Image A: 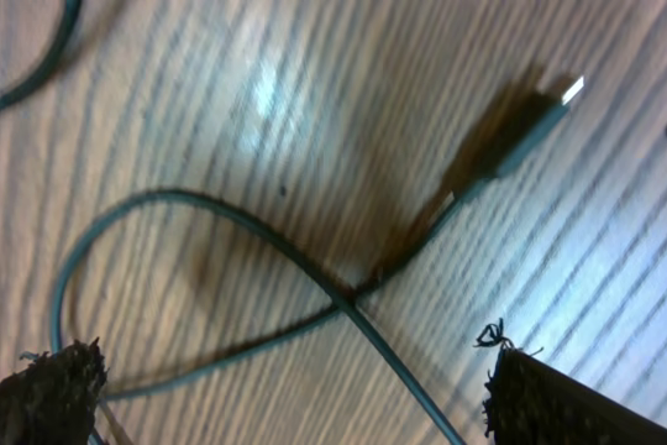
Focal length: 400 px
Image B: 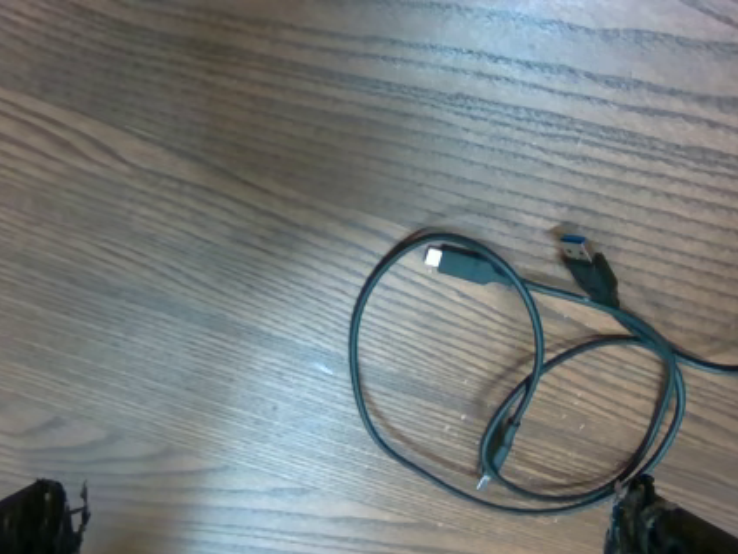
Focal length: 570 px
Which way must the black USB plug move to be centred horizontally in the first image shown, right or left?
Left.
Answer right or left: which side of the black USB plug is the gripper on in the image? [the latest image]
Left.
